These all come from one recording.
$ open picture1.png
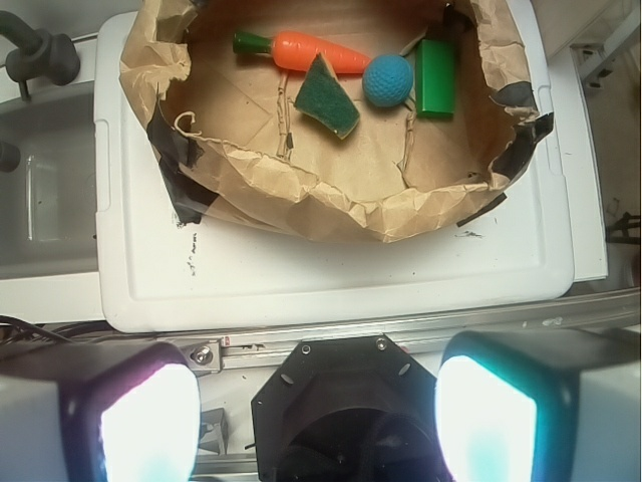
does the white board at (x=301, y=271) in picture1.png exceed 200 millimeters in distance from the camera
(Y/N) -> Y
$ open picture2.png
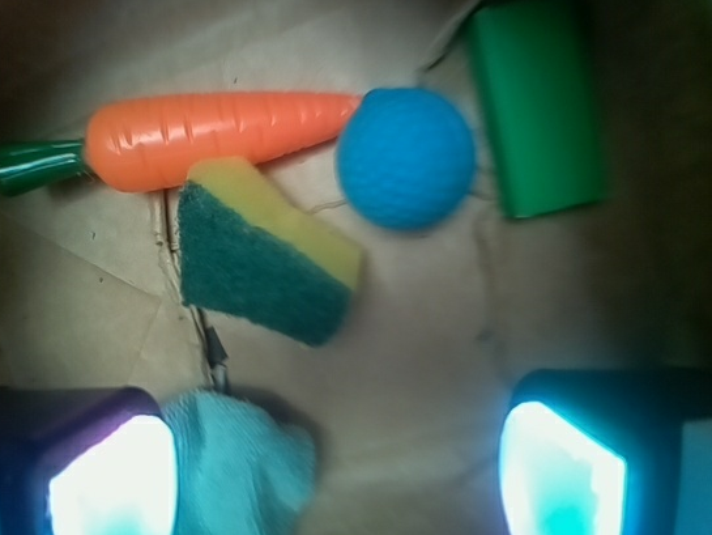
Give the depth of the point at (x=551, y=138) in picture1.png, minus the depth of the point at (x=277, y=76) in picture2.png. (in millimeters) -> 136 millimeters
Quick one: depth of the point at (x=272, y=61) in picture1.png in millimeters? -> Approximately 289 millimeters
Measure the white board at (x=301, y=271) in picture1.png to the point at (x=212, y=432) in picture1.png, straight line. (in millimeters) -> Approximately 153 millimeters
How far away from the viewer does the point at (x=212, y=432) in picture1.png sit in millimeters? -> Approximately 269 millimeters
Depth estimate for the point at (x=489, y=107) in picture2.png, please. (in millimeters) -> Approximately 131 millimeters
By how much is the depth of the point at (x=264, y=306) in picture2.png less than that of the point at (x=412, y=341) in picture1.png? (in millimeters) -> 149 millimeters
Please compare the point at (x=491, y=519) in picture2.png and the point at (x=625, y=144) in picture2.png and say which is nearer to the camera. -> The point at (x=625, y=144) in picture2.png
